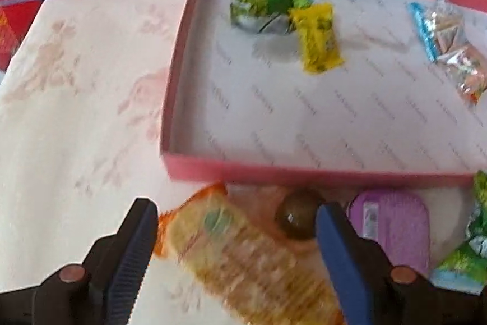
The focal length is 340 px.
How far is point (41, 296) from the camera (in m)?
0.062
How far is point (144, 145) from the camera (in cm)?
19.5
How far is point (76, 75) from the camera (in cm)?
22.0
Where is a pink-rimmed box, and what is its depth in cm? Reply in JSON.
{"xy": [244, 115], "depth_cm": 20.3}
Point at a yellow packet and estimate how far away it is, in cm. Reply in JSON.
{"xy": [312, 22], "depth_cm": 20.8}
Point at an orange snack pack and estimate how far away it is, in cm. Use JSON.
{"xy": [291, 305], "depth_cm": 13.1}
